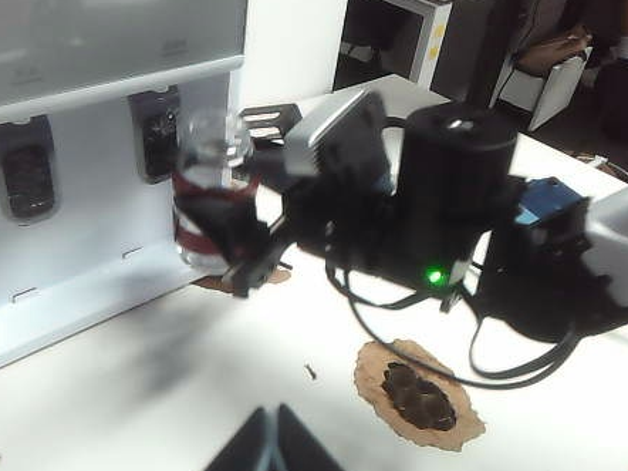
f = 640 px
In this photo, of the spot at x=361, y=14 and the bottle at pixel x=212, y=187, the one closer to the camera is the bottle at pixel x=212, y=187.
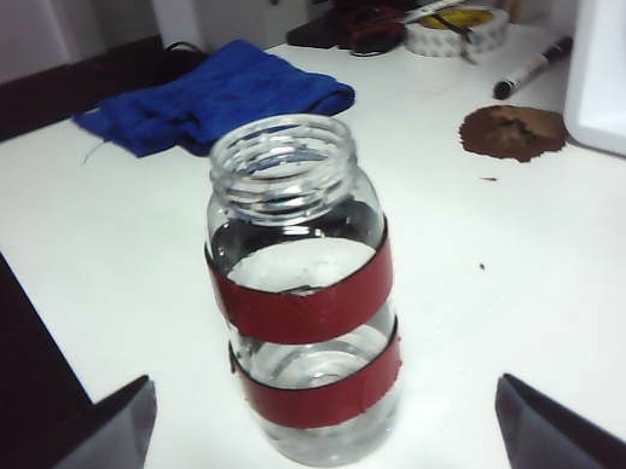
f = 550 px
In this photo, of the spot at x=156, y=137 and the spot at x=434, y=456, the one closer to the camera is the spot at x=434, y=456.
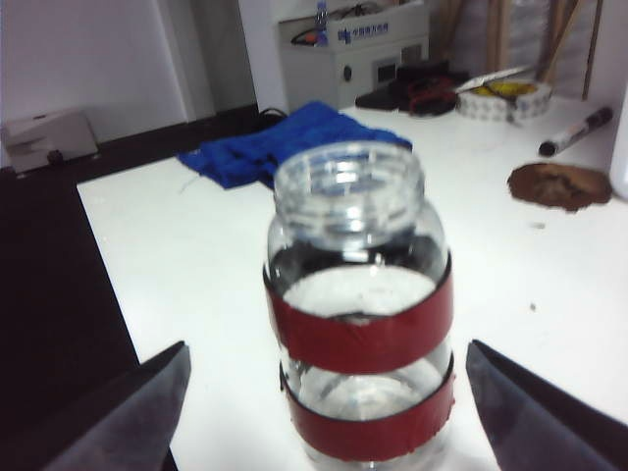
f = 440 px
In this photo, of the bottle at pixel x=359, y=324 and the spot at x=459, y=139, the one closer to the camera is the bottle at pixel x=359, y=324.
